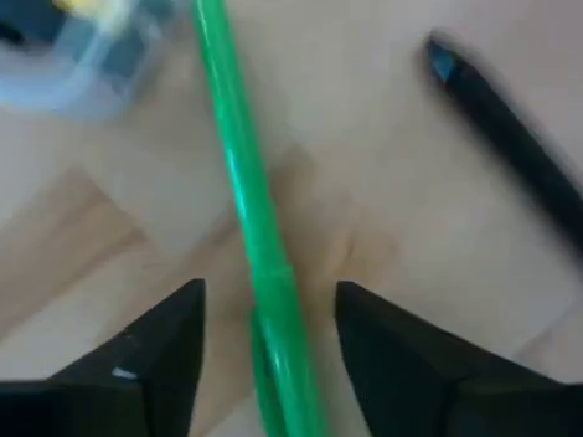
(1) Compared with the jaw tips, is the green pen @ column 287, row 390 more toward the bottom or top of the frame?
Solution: bottom
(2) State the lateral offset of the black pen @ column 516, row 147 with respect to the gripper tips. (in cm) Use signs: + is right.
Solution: +6.5
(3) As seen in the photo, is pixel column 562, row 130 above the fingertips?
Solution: yes
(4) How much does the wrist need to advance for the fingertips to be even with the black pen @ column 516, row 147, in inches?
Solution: 0.4
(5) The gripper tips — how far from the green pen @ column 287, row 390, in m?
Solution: 0.024
